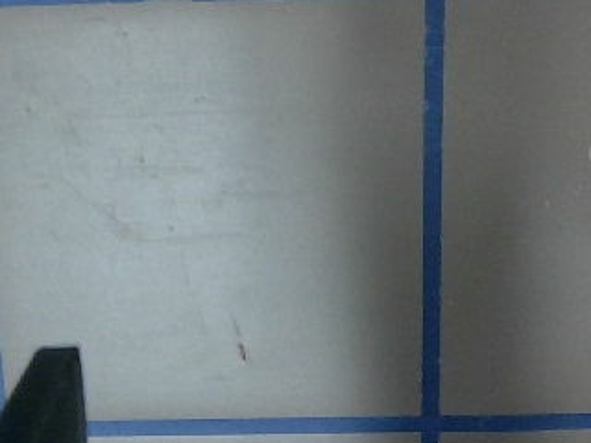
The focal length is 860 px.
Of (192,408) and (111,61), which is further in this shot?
(192,408)

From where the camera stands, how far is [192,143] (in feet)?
1.435

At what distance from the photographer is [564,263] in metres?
0.457

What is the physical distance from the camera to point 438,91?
430 millimetres

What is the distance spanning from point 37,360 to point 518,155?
1.125 ft

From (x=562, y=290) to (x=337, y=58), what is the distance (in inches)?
6.74

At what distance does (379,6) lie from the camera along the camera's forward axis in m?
0.418

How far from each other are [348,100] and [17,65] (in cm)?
16.7

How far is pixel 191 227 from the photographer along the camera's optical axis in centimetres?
45.0

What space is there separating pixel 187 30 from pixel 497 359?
238mm

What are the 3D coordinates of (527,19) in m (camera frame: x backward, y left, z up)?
(-0.420, -0.114, 0.099)

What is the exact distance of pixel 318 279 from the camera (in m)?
0.459

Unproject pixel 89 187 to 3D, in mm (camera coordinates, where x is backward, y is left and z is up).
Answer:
(-444, 106, 18)

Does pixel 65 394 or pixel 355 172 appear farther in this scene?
pixel 355 172

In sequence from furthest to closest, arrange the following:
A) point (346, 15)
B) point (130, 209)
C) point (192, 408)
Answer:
point (192, 408) → point (130, 209) → point (346, 15)

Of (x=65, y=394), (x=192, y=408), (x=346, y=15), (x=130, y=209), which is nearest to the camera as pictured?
(x=65, y=394)

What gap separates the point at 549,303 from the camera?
18.25 inches

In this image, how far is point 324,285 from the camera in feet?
1.509

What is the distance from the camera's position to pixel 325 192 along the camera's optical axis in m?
0.445

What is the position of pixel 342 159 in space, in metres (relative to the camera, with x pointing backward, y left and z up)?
(-0.440, -0.024, 0.032)

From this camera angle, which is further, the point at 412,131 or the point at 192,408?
the point at 192,408

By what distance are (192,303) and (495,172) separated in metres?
0.172
